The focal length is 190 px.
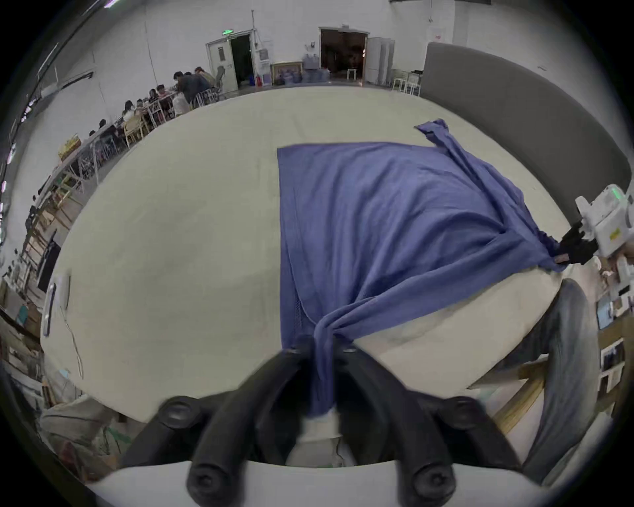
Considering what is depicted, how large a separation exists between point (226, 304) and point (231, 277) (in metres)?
0.031

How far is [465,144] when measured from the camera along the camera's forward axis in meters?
0.426

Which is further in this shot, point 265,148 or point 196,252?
point 265,148

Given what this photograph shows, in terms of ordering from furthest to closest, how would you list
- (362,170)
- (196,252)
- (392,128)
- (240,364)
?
1. (392,128)
2. (362,170)
3. (196,252)
4. (240,364)

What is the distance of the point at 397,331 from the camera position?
19.9 centimetres

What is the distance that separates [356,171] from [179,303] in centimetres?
32.1

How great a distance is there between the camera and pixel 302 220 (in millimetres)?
237

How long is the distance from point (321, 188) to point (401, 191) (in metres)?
0.118

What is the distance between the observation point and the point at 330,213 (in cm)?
24.1

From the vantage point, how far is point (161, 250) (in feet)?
0.688

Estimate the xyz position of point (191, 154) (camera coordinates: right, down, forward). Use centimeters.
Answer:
(-32.1, -25.5, 36.8)

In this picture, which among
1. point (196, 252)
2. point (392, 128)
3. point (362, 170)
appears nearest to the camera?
point (196, 252)

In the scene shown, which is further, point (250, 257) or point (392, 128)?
point (392, 128)

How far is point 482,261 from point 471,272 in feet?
0.091

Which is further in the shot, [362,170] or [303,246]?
[362,170]

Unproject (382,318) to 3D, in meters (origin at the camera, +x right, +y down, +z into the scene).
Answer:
(0.066, 0.065, 0.175)

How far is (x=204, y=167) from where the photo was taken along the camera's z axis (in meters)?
0.319

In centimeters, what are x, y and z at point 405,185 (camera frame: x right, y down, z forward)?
(13.2, -10.4, 25.2)

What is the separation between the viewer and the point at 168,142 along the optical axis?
0.475m

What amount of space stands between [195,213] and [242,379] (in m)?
0.236

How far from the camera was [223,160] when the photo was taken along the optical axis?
324 millimetres

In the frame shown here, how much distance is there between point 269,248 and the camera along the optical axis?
0.217 m

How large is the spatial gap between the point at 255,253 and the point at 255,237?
22mm
